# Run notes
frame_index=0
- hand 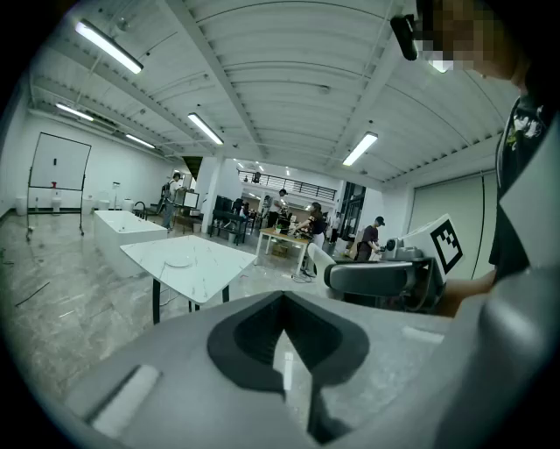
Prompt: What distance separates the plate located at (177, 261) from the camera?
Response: Approx. 63.2 centimeters.

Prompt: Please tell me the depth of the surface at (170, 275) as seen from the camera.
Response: Approx. 49.0 centimeters.

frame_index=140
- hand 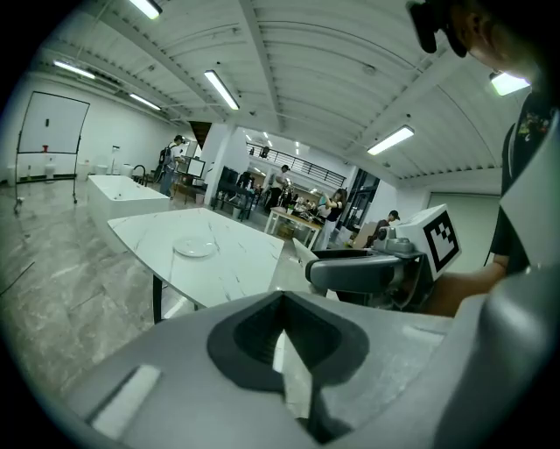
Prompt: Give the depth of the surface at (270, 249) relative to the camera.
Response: Approx. 73.6 centimeters.

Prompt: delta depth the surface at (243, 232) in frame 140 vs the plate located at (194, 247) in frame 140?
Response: Approx. 36.2 centimeters.

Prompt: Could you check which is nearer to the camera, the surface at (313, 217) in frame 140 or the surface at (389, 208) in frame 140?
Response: The surface at (313, 217) in frame 140.

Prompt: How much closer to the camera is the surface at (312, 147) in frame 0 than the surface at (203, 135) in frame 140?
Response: 163.3 centimeters.

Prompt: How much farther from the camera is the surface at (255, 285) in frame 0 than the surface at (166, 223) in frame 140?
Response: 142.8 centimeters.

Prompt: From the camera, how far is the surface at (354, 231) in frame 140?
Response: Approx. 481.1 centimeters.

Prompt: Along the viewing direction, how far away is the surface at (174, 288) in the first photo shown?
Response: Approx. 42.0 centimeters.

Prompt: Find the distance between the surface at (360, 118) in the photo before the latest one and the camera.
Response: Approx. 154.5 centimeters.

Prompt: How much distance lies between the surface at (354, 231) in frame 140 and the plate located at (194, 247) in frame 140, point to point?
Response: Approx. 543.3 centimeters.

